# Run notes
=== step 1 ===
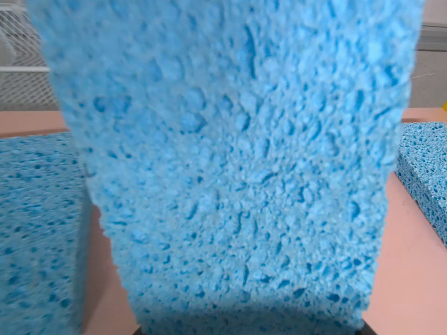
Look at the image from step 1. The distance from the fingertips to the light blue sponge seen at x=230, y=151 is 3in.
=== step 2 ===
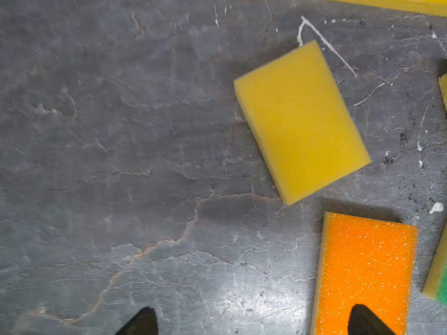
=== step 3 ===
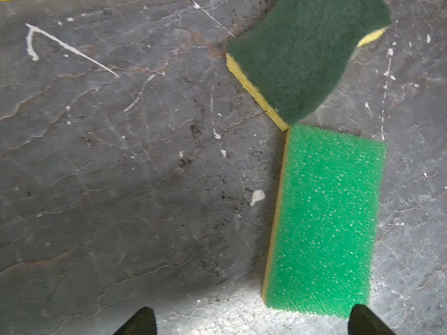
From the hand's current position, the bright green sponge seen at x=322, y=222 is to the right.
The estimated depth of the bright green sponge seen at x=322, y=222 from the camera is 6in.
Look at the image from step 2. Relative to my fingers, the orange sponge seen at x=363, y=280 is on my right.
